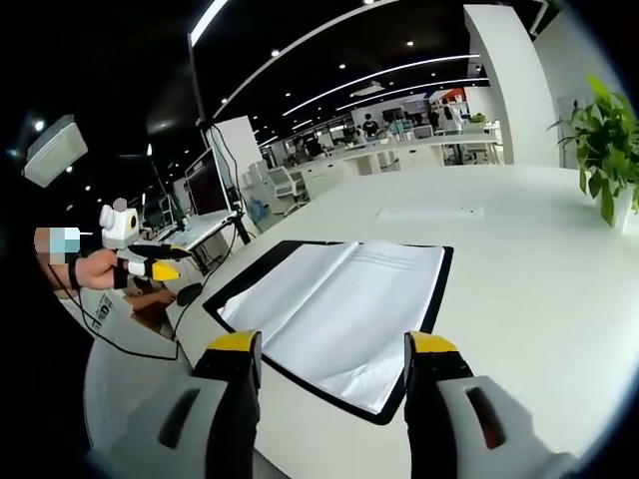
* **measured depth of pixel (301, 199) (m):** 3.59
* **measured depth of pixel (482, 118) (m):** 3.26
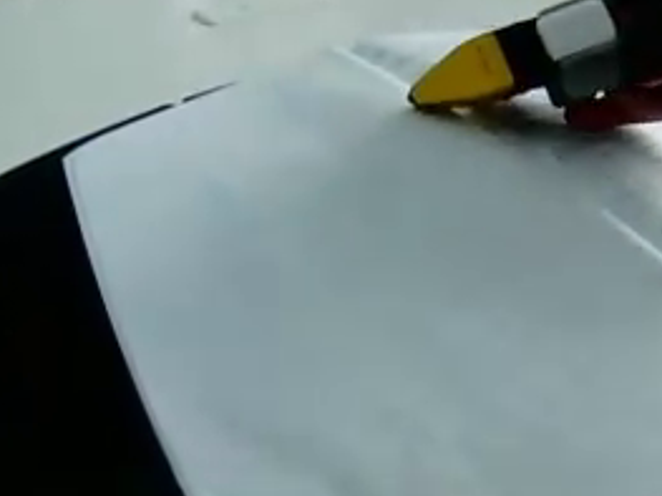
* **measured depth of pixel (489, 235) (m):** 0.19
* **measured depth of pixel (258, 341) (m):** 0.17
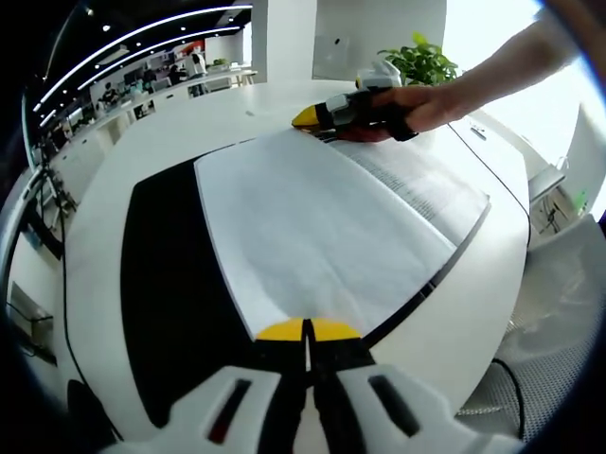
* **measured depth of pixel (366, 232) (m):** 0.17
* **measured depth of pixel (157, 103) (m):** 1.34
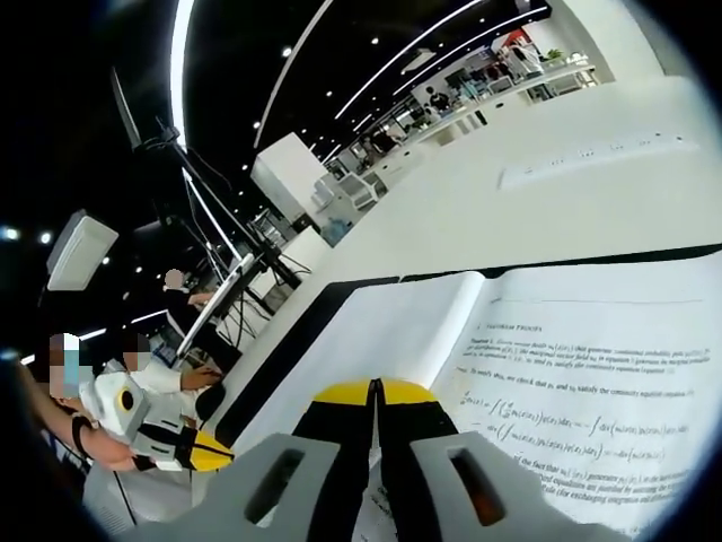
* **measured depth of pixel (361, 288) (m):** 0.29
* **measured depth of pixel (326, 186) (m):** 3.58
